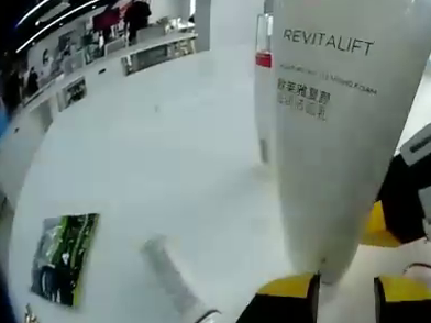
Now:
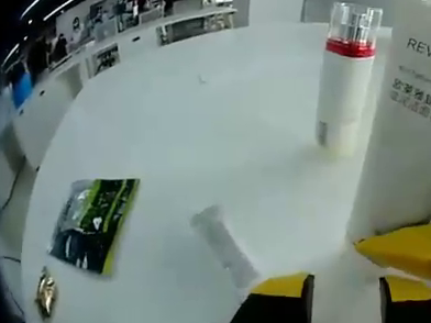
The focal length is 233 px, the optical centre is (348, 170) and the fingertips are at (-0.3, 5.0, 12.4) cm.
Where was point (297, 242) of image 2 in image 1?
[239, 266]
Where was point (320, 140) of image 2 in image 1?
[263, 158]
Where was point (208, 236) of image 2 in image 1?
[152, 266]
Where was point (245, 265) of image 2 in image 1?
[185, 292]
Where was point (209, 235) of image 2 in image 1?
[153, 265]
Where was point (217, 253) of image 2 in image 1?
[161, 283]
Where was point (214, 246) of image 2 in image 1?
[160, 277]
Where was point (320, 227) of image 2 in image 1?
[261, 249]
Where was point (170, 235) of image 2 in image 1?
[126, 268]
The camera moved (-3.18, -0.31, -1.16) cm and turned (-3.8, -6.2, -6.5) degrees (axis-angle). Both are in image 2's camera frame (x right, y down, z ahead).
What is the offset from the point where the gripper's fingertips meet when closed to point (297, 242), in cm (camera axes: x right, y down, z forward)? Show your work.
In image 1: (239, 266)
Lens distortion: too large to triangulate
Depth by eye ≈ 18.2 cm
Right of the camera ≈ -4.2 cm
Down from the camera ≈ 5.9 cm
From the fingertips = (right, down, depth) - fingertips = (-4.2, 5.9, 18.2) - (-0.3, 5.0, 12.4) = (-3.9, 0.9, 5.8) cm
Would the fingertips close on that exact spot? no
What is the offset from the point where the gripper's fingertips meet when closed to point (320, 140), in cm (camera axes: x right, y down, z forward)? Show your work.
In image 1: (263, 158)
Lens distortion: too large to triangulate
Depth by eye ≈ 25.6 cm
Right of the camera = (x - centre x) · depth / focal length = (320 - 348) · 25.6 / 233 = -3.1 cm
Down from the camera = (y - centre y) · depth / focal length = (140 - 170) · 25.6 / 233 = -3.3 cm
From the fingertips = (right, down, depth) - fingertips = (-3.1, -3.3, 25.6) - (-0.3, 5.0, 12.4) = (-2.8, -8.3, 13.2) cm
Would the fingertips close on that exact spot? no
